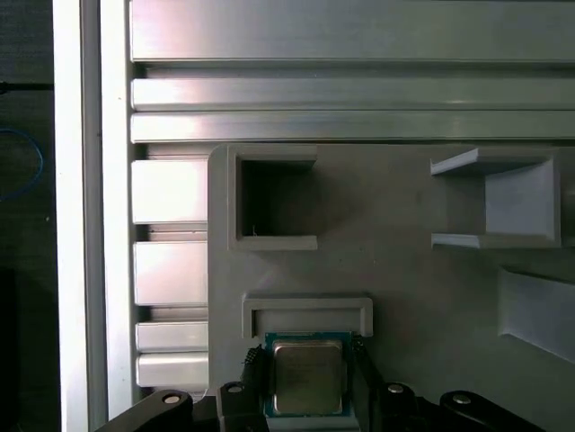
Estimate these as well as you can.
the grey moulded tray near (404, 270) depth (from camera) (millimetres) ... 171
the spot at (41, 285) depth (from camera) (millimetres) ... 987
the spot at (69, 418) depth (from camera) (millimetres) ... 171
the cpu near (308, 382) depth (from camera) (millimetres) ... 145
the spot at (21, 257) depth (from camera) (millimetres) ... 987
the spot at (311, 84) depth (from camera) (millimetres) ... 176
